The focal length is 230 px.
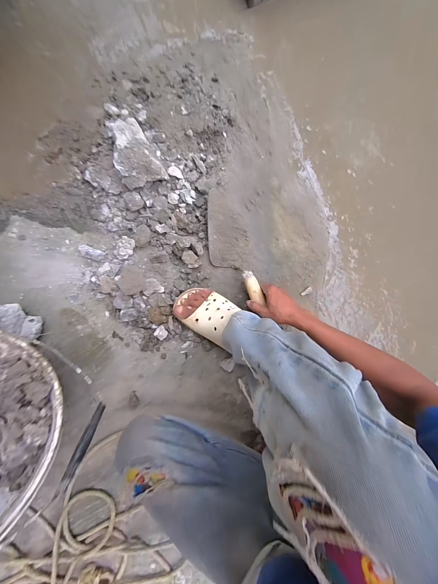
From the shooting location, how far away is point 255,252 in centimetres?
61.9

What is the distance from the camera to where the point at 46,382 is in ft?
1.192

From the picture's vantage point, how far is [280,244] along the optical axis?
62.6cm

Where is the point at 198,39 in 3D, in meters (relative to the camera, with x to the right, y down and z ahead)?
(-0.056, -0.682, 0.625)

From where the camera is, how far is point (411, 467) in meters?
0.133

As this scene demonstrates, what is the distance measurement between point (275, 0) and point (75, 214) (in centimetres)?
82.9

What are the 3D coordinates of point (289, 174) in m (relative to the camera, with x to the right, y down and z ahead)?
(0.192, -0.320, 0.629)

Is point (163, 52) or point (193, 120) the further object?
point (163, 52)

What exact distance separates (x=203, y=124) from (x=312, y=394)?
633 mm

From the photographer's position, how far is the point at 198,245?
0.579m

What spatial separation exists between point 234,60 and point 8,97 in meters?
0.587

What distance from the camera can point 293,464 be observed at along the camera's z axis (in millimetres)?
154

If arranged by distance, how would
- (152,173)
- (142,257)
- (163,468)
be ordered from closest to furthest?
(163,468)
(152,173)
(142,257)

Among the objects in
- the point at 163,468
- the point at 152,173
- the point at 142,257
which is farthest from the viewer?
the point at 142,257

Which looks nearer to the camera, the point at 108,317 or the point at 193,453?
the point at 193,453

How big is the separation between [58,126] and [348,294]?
86.1cm

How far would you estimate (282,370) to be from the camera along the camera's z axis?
214mm

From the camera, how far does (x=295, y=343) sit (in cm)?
25.6

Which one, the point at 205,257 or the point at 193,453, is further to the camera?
the point at 205,257

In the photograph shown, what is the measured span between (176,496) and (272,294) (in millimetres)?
384

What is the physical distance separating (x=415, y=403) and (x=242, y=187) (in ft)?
1.871

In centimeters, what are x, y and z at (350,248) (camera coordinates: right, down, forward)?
(36.1, -12.0, 63.4)

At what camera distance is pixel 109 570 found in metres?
0.539
